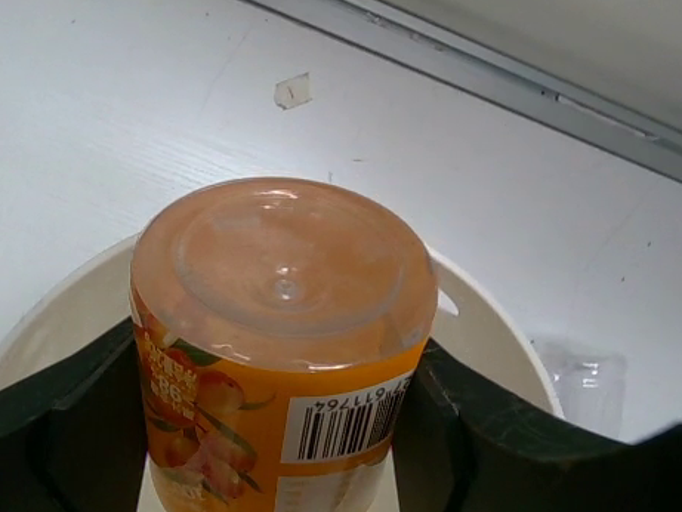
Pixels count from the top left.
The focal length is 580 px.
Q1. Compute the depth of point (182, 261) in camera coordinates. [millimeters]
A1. 106

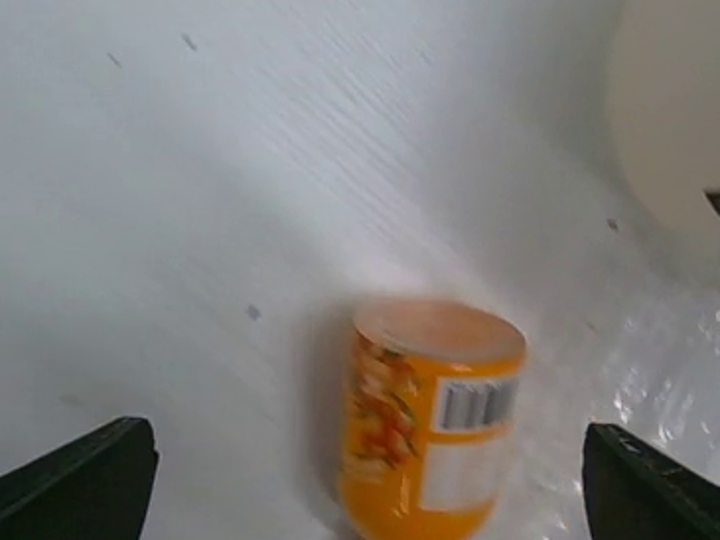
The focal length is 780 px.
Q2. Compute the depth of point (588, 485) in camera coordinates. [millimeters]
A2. 143

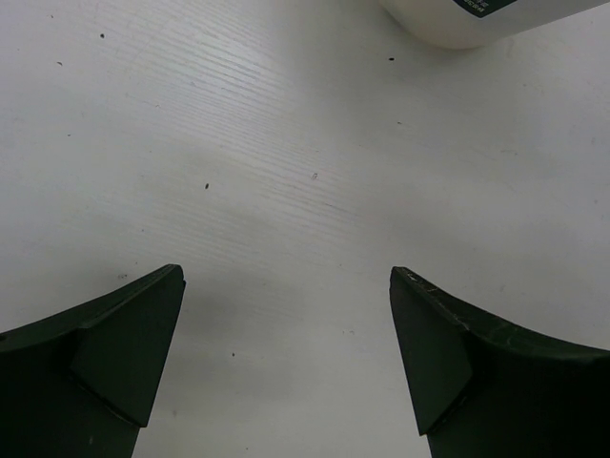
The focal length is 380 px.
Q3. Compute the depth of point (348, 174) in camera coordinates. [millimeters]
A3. 269

